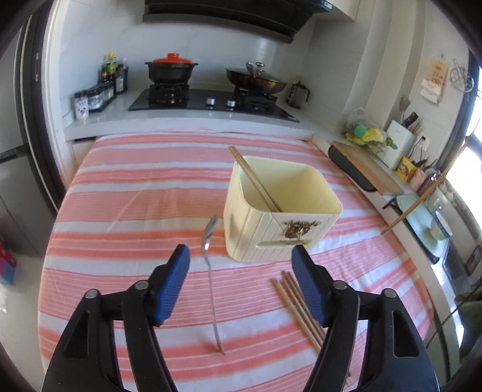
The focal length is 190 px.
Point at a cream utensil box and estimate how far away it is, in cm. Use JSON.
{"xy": [258, 234], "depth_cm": 24.3}
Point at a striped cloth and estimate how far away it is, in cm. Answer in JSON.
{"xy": [143, 195], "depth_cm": 34.9}
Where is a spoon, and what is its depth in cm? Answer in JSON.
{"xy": [206, 232], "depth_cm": 31.4}
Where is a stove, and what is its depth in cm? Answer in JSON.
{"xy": [156, 97], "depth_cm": 65.5}
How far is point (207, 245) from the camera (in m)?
0.303
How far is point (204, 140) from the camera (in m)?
0.573
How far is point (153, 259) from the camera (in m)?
0.260
